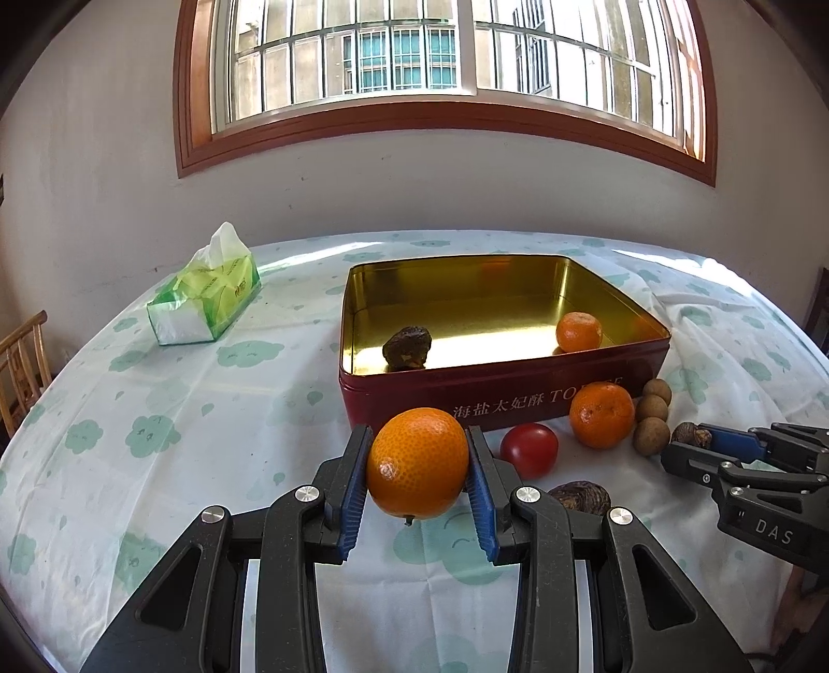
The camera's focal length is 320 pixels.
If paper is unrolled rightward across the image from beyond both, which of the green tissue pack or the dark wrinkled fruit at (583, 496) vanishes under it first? the green tissue pack
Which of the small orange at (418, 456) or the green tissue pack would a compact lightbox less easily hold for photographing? the green tissue pack
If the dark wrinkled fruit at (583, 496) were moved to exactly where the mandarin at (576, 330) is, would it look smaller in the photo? yes
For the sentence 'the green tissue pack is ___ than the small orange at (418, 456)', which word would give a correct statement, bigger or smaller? bigger
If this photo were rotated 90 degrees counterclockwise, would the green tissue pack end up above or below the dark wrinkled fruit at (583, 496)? below
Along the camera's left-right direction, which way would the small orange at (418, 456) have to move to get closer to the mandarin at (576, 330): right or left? right
